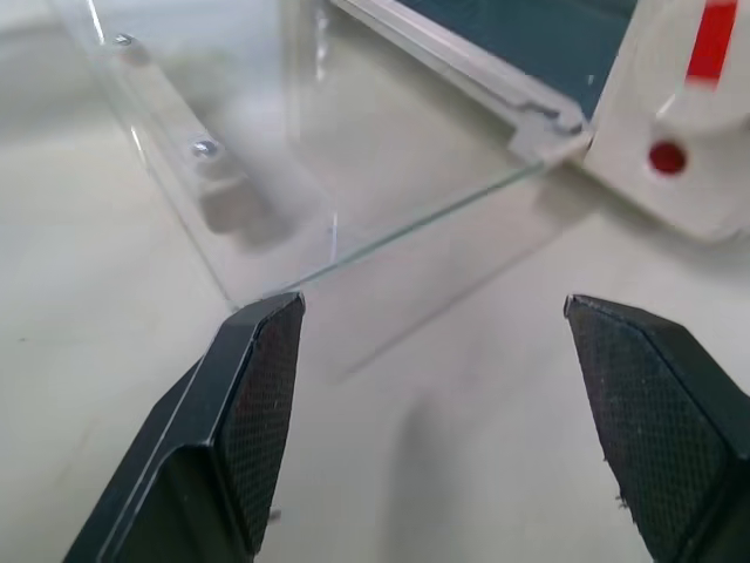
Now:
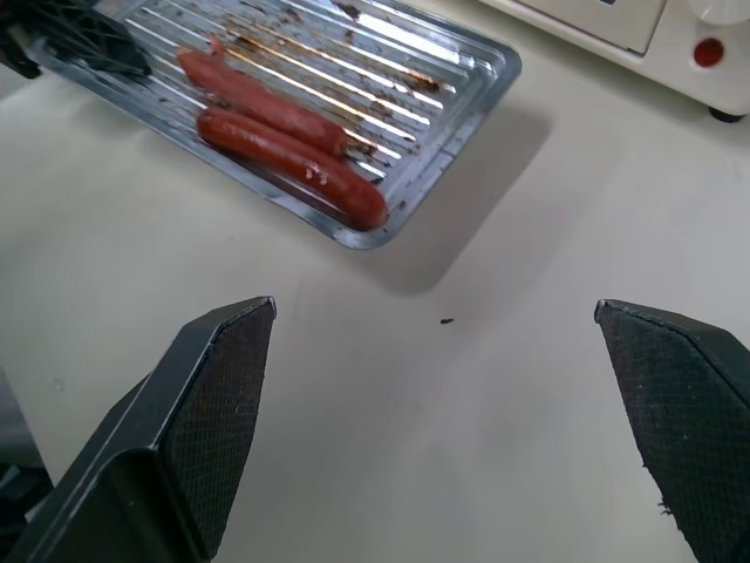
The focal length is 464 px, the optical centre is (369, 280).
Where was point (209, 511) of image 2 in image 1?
on the gripper
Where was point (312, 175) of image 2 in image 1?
moved
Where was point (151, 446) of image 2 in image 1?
on the gripper
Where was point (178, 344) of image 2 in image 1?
on the gripper
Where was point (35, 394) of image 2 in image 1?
out of view
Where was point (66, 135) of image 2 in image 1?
out of view
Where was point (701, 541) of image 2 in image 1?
on the gripper
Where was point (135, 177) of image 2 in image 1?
out of view
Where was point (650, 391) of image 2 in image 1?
on the gripper
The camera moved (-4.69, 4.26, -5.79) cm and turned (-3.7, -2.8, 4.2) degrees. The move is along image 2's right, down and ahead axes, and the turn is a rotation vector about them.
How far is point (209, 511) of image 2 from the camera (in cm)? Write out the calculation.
In image 1: it moves with the camera, so can't triangulate
Depth ≈ 6.5 cm
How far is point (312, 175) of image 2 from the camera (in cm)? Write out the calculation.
In image 1: it moved, so can't triangulate
Depth ≈ 20.9 cm
